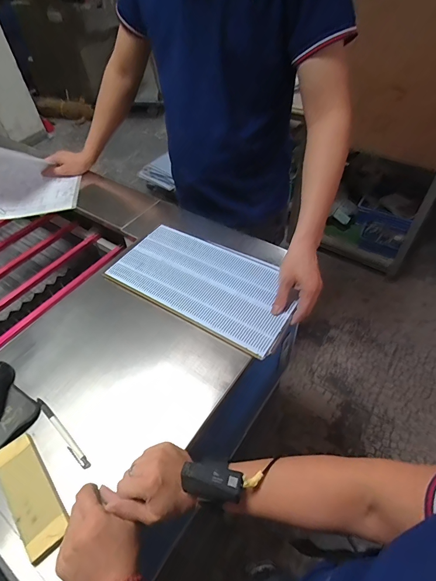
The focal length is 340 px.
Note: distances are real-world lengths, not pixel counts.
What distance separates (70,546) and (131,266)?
47.6 cm

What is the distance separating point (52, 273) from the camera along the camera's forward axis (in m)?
1.071

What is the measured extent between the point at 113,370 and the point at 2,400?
17.1 cm

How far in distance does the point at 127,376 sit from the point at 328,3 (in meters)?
0.741

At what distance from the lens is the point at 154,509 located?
40.0 centimetres

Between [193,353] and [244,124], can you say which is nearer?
[193,353]

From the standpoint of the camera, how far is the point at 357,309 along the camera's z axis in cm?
193.3

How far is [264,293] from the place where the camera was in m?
0.650

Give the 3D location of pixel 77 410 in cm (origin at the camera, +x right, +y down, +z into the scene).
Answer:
(-22.1, 18.8, 53.1)

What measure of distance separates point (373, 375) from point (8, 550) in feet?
4.914

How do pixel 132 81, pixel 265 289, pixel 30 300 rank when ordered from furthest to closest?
pixel 30 300, pixel 132 81, pixel 265 289

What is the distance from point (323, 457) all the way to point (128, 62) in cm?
98.3

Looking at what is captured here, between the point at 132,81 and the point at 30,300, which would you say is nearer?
the point at 132,81

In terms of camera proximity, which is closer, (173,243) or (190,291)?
(190,291)

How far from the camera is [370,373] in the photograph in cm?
156.2

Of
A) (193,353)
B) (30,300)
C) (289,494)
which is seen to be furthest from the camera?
(30,300)

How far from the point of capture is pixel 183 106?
2.482 feet

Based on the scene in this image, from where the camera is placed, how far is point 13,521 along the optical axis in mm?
423

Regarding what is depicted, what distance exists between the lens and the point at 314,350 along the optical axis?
1.601 m

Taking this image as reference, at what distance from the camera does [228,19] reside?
0.638 metres

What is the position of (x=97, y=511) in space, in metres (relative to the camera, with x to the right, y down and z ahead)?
(-0.137, 0.251, 0.384)

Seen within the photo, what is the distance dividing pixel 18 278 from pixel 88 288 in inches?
21.92

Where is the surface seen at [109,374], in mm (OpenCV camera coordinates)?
(-186, 145, 579)
